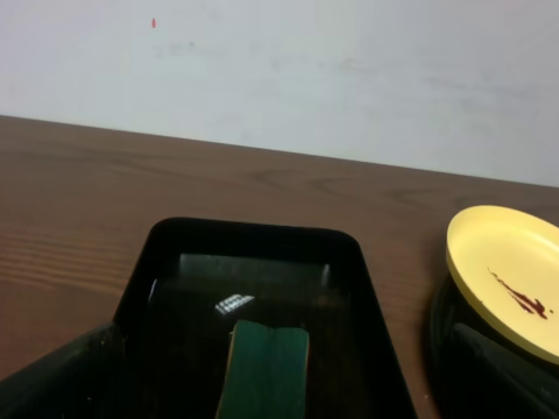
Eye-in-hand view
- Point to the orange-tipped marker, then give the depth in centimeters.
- There isn't an orange-tipped marker in this view.
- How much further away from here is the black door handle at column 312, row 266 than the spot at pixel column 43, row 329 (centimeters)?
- I can't spot any black door handle.
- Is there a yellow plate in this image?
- yes
